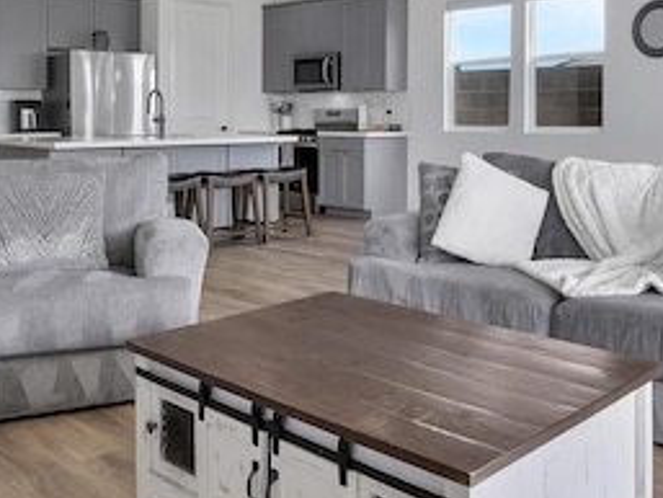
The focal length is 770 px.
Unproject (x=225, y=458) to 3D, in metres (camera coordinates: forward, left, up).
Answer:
(1.96, 0.23, -0.47)

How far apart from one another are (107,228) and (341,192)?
4483 millimetres

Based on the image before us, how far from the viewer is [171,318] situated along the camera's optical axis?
3027 mm

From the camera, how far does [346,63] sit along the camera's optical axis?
7.67 meters

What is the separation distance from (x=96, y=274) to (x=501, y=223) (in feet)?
5.04

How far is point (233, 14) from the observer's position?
27.8ft

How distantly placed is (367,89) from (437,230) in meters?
4.62

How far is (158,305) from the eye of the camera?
118 inches

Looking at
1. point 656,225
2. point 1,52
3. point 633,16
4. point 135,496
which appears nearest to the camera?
point 135,496

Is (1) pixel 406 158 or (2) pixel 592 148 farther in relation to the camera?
(1) pixel 406 158

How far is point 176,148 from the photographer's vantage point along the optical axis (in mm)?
6147

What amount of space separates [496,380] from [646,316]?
2.79 ft

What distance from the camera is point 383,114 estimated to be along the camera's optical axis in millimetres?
7845

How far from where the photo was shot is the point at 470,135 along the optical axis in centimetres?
697

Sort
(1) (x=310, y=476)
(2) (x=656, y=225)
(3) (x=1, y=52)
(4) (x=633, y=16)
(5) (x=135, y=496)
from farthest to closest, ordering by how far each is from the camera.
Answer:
1. (3) (x=1, y=52)
2. (4) (x=633, y=16)
3. (2) (x=656, y=225)
4. (5) (x=135, y=496)
5. (1) (x=310, y=476)

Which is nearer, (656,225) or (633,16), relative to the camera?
(656,225)

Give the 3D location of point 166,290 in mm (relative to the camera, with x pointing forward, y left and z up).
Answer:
(3008, 574, -128)

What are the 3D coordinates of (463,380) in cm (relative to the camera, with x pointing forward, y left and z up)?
(180, -31, -29)

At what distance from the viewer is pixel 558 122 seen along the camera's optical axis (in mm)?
6308

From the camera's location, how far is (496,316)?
108 inches

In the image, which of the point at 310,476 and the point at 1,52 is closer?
the point at 310,476

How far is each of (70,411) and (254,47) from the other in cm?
633

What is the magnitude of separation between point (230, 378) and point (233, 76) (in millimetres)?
7118
